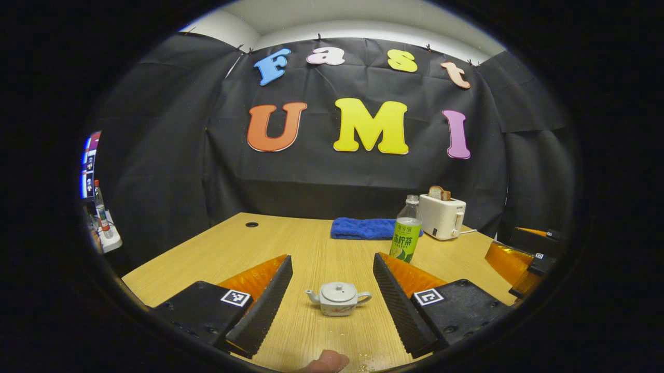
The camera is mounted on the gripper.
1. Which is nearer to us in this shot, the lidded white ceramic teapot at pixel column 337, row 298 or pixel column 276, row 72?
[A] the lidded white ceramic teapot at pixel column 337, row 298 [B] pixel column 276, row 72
[A] the lidded white ceramic teapot at pixel column 337, row 298
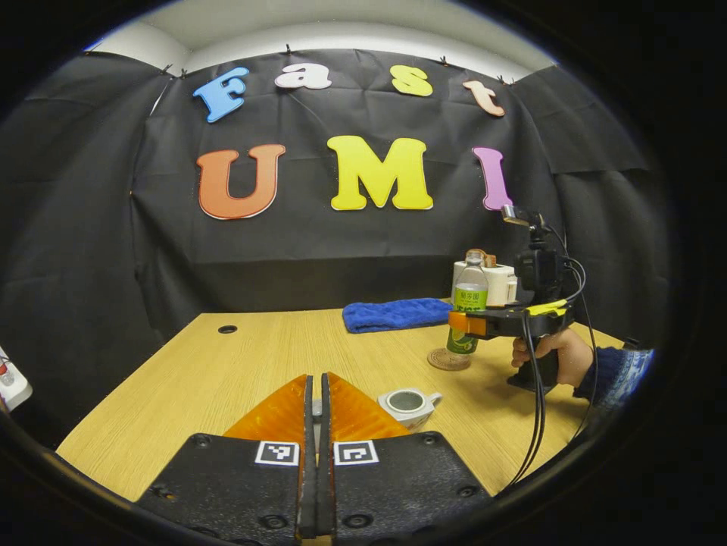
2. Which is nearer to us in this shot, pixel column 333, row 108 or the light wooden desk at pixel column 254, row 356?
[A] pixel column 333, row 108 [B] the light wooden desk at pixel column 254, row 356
[B] the light wooden desk at pixel column 254, row 356
